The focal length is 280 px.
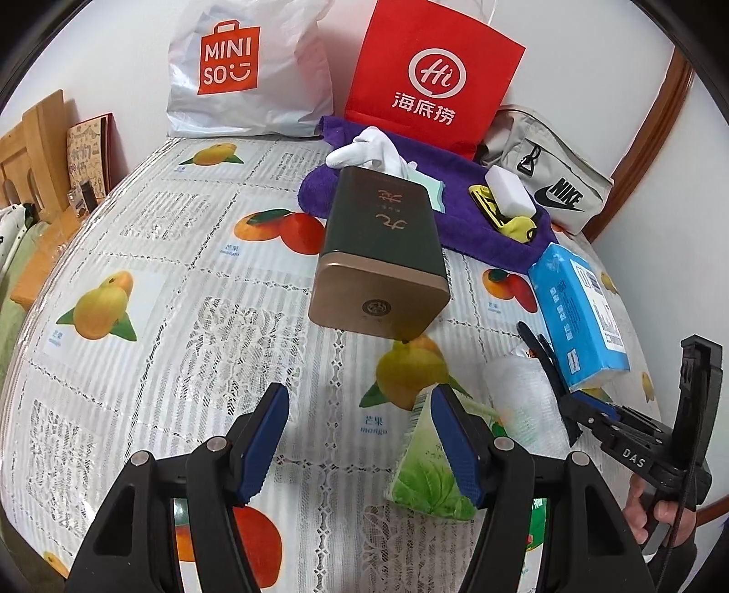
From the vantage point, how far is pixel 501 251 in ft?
0.900

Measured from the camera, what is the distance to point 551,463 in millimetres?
65

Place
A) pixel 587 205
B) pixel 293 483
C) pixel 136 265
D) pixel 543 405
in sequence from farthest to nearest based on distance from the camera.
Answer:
pixel 587 205, pixel 543 405, pixel 136 265, pixel 293 483

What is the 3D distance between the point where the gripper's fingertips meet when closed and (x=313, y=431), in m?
0.046

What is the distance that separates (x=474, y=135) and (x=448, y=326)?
345 millimetres

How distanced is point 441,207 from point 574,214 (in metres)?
0.378

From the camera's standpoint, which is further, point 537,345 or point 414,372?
point 537,345

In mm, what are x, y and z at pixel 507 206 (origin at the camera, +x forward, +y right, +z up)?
(307, 192, 143)

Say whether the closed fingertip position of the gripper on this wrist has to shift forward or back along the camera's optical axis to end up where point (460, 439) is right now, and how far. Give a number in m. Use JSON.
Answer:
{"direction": "back", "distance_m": 0.049}

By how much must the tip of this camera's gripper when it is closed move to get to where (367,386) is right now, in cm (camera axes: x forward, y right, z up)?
(4.7, 0.5, -1.0)

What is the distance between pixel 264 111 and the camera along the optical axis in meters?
0.277

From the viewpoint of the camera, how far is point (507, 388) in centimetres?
20.3

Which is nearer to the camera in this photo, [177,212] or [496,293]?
[177,212]

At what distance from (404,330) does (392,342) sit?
14mm

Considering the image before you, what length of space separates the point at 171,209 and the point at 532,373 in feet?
1.234

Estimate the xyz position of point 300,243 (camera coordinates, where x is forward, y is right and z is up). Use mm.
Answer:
(229, -50, 62)

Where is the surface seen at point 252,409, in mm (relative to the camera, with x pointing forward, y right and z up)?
(148, -62, -54)

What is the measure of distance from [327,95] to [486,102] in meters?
0.241

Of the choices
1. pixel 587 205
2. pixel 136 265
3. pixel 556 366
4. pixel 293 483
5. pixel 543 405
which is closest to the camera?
pixel 293 483

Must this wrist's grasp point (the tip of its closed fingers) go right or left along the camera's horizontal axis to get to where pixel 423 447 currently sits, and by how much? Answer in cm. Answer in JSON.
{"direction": "right", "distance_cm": 3.4}

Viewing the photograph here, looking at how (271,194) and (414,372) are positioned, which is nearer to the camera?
(414,372)

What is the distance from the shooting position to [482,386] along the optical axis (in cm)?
20.0

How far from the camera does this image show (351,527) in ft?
0.411

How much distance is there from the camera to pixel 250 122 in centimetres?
28.6

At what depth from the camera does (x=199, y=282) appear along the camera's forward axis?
0.600 ft

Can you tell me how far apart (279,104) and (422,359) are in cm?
34.8

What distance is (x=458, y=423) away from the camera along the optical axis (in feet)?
0.283
